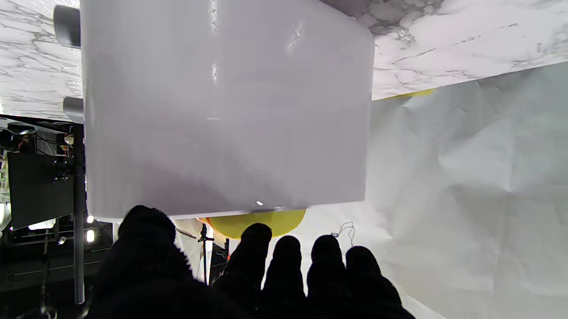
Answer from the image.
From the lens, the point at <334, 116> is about 19 cm away.
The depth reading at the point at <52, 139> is 137 cm.
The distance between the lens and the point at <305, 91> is 17 cm.
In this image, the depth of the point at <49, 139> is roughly 136 cm.
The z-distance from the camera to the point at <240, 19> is 14 cm.
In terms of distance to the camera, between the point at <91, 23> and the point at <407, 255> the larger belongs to the point at <407, 255>.
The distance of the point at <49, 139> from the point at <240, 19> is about 177 cm.
